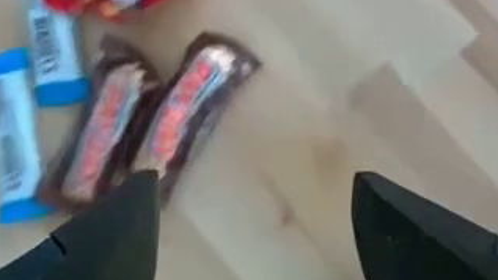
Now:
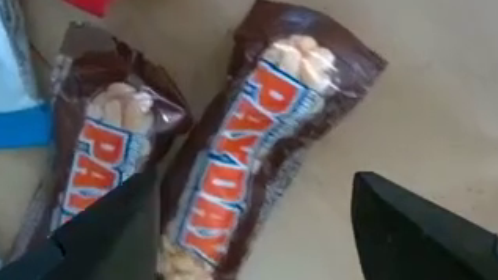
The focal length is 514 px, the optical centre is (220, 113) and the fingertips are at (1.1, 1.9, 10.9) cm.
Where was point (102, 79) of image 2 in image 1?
[119, 61]
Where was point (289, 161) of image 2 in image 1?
[211, 113]
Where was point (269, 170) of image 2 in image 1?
[200, 117]
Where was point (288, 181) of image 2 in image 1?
[212, 127]
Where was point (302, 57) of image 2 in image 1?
[218, 55]
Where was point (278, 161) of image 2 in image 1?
[205, 112]
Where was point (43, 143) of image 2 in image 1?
[81, 99]
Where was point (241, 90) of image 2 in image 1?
[187, 70]
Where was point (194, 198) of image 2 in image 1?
[158, 126]
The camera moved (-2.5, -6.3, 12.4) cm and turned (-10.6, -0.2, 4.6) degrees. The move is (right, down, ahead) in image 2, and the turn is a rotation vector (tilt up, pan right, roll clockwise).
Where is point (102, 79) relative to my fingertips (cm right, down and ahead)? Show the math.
Match in image 1: (119, 61)
Lens distortion: small
Without the rotation = (119, 61) rotated by (10.6, 0.2, -4.6) degrees = (109, -29)
Parallax in y = -29 - 79 = -108 px
Pixels from centre = -29 - 113 = -142 px
Depth = (focal length * move down - pixels from centre * move ahead) / parallax = (514 * (-6.3) - (-142) * 12.4) / (-108) = (-3238.2 - (-1760.8)) / (-108) = -1477.4 / (-108) = 13.7 cm
Right of the camera = (x - centre x) * depth / focal length = (102 - 220) * 13.7 / 514 = -3.1 cm
Down from the camera = (y - centre y) * depth / focal length = (79 - 113) * 13.7 / 514 = -0.9 cm
From the fingertips = (right, down, depth) - fingertips = (-3.1, -0.9, 13.7) - (1.1, 1.9, 10.9) = (-4.2, -2.8, 2.8) cm
Between the fingers? no
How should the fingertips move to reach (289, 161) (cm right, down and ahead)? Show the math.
Match in image 1: (211, 113)
Lens distortion: small
Without the rotation = (211, 113) rotated by (10.6, 0.2, -4.6) degrees = (209, 18)
Parallax in y = 18 - 161 = -143 px
Pixels from centre = 18 - 113 = -95 px
Depth = (focal length * move down - pixels from centre * move ahead) / parallax = (514 * (-6.3) - (-95) * 12.4) / (-143) = (-3238.2 - (-1178)) / (-143) = -2060.2 / (-143) = 14.4 cm
Right of the camera = (x - centre x) * depth / focal length = (289 - 220) * 14.4 / 514 = 1.9 cm
Down from the camera = (y - centre y) * depth / focal length = (161 - 113) * 14.4 / 514 = 1.3 cm
From the fingertips = (right, down, depth) - fingertips = (1.9, 1.3, 14.4) - (1.1, 1.9, 10.9) = (0.8, -0.6, 3.5) cm
Between the fingers? no
